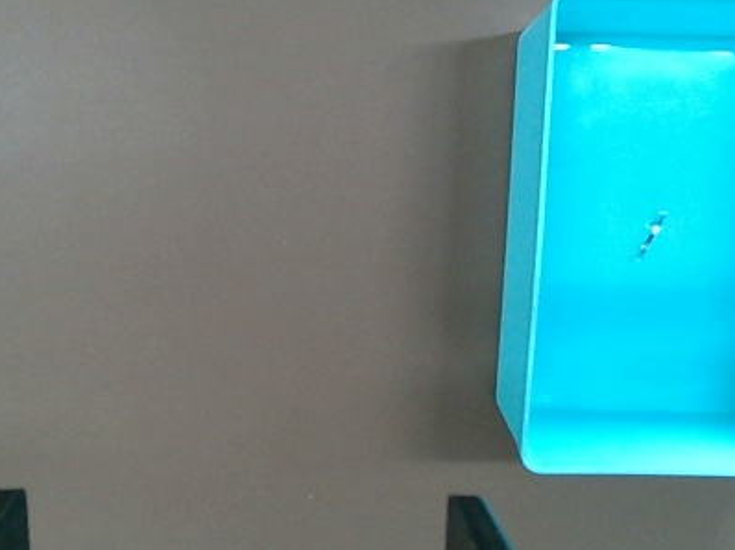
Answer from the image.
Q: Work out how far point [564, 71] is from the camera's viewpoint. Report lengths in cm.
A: 56.2
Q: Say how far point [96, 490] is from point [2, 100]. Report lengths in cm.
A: 32.7
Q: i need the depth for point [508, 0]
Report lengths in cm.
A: 55.2
